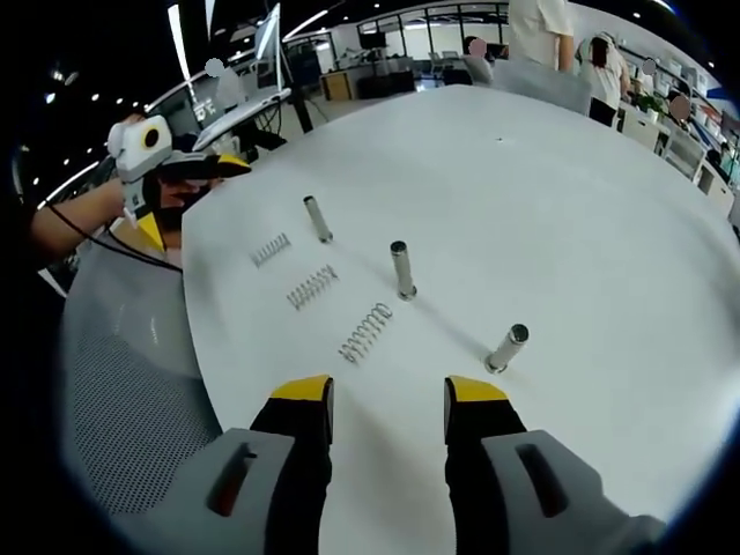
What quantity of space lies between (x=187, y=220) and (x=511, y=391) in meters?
0.653

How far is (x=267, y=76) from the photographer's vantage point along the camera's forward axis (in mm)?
435

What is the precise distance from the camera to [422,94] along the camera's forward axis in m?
0.738

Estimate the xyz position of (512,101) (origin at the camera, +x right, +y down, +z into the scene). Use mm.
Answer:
(468, -608, 615)

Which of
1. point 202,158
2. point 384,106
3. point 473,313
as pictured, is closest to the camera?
point 473,313

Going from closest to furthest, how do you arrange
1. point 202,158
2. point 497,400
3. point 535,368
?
point 497,400
point 535,368
point 202,158

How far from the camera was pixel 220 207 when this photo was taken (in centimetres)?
41.7

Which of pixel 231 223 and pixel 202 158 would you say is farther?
pixel 231 223

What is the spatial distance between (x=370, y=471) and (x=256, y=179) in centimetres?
53.8

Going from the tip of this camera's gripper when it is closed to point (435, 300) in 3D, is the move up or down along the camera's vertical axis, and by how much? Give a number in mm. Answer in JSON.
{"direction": "up", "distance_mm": 39}

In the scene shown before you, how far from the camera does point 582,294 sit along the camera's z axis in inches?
6.71

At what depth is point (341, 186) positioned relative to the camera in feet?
1.137

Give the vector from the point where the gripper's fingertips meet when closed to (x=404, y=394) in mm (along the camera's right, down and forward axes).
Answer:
(12, 24, 31)

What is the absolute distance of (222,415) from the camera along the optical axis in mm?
159

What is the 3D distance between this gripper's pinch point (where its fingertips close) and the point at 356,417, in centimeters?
5.3

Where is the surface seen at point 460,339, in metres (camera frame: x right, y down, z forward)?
(0.061, 0.051, 0.175)

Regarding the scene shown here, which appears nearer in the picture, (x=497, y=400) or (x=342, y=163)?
(x=497, y=400)

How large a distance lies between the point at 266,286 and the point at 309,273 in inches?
2.08

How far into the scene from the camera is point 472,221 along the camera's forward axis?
0.252 metres

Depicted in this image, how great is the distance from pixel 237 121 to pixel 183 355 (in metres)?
0.484

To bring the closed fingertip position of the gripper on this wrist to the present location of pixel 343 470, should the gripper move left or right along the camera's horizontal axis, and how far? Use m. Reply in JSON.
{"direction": "left", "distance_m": 0.029}

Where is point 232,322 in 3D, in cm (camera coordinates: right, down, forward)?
(-15.8, 5.3, 22.4)

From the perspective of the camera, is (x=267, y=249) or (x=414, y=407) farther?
(x=267, y=249)

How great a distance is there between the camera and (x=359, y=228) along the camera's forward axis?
27.7cm

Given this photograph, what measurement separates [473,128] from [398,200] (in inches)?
12.32

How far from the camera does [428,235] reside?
0.250 metres

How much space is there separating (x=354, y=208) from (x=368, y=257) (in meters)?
0.091
